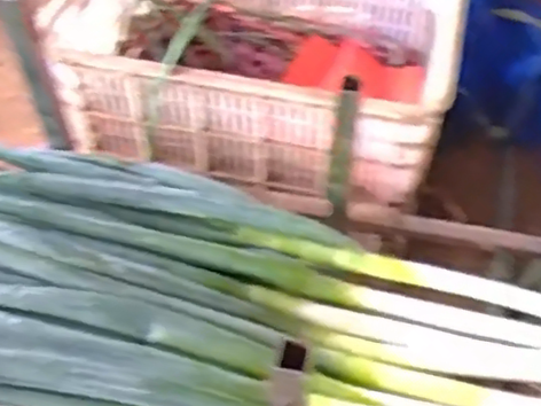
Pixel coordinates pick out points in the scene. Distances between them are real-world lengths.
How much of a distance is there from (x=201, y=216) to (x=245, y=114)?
0.164 metres

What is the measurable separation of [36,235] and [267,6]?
0.584 meters

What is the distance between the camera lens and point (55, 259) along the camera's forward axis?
75.7 centimetres

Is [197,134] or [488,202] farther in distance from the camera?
[488,202]

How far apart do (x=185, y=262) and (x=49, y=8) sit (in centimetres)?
40.5

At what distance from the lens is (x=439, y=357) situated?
759 millimetres

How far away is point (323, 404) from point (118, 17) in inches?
26.94

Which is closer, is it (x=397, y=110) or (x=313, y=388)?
(x=313, y=388)

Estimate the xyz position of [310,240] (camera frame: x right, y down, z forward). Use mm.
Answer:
(43, 41, 830)

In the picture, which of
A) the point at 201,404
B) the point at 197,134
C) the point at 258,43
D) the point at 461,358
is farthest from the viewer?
the point at 258,43

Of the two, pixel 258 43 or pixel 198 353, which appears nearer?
pixel 198 353

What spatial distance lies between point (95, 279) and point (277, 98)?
0.318 meters

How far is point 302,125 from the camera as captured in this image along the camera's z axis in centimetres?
92.5

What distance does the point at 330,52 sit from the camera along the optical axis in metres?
1.166

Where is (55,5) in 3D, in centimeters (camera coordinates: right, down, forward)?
(-28.1, -25.8, 95.6)

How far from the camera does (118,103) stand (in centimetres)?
97.1

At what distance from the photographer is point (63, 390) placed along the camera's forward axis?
677mm

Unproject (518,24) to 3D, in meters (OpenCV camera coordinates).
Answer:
(0.420, -0.302, 1.266)

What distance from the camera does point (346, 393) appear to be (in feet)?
2.369

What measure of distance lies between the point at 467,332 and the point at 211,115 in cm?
39.9

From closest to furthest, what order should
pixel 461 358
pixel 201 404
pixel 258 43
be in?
pixel 201 404 → pixel 461 358 → pixel 258 43

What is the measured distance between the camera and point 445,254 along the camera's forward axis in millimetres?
1033

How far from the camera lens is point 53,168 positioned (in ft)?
2.790
